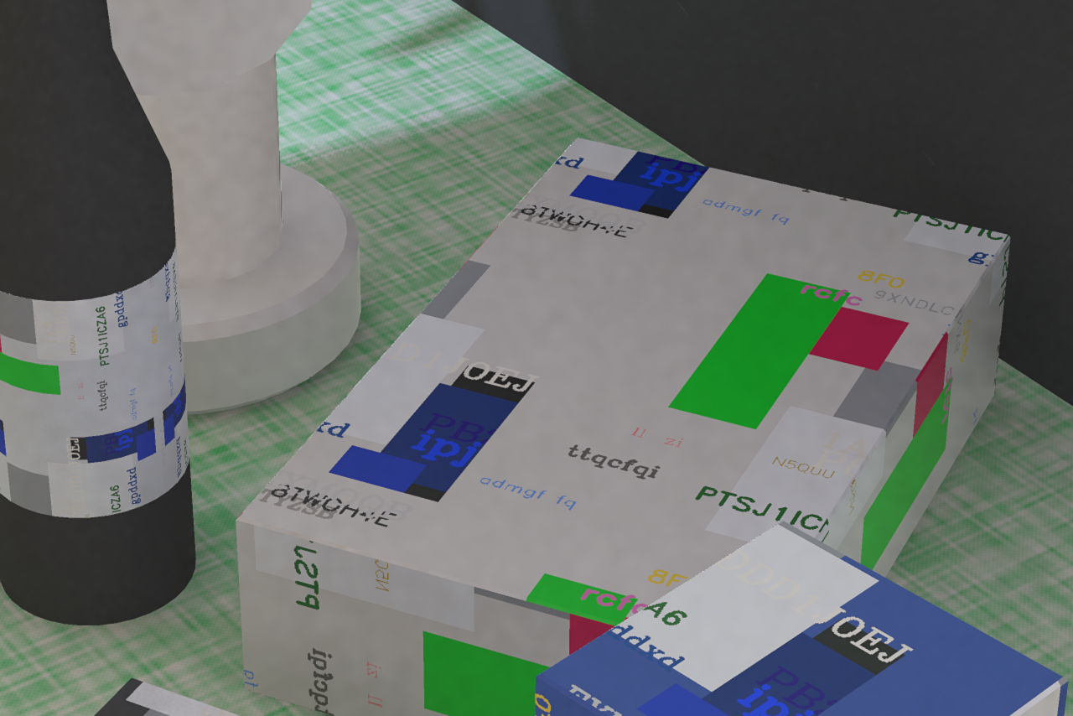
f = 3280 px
Where along the depth axis is the box located at 614,428, counting from the camera (centimetres)?
96.2 cm.
The spot at 168,133 and the box located at 614,428: distance (centimetres)?
18.7 cm.
I want to know how far the spot at 255,317 is from the camera. In centimetres, please.
106.5 cm.
Find the distance between the spot at 117,1 and the camera. In centimetres, please.
99.9 cm.
